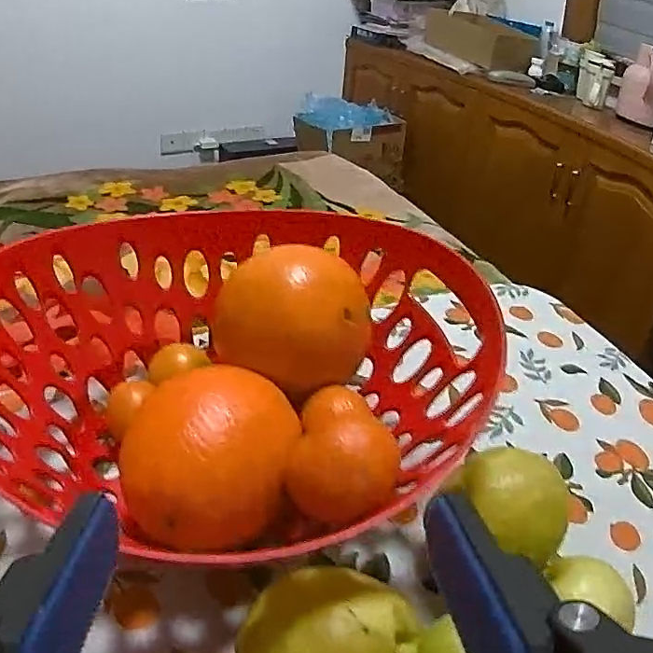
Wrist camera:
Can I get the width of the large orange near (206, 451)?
~6.4cm
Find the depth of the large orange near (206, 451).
~21.1cm
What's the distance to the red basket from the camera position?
~30.3cm
